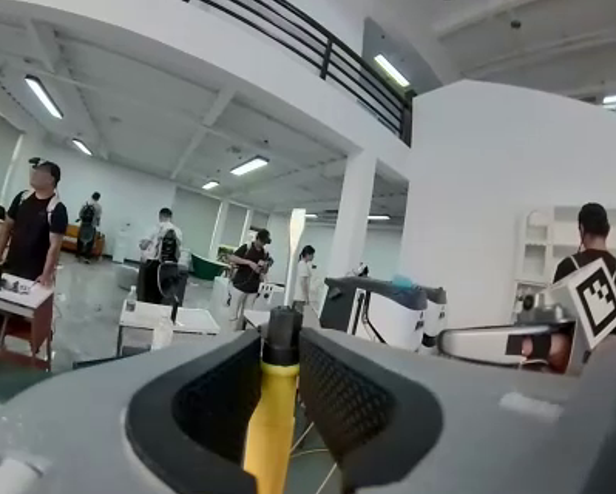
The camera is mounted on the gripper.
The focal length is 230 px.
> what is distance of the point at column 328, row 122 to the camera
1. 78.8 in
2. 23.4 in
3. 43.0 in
1. 78.8 in
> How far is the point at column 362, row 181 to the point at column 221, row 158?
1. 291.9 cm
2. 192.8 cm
1. 291.9 cm
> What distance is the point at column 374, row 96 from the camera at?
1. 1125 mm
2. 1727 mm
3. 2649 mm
3. 2649 mm
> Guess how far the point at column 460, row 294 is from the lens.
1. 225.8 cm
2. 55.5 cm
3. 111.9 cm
1. 225.8 cm
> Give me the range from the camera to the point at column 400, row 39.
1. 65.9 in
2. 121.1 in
2. 121.1 in
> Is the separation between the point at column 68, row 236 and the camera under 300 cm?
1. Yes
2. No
2. No
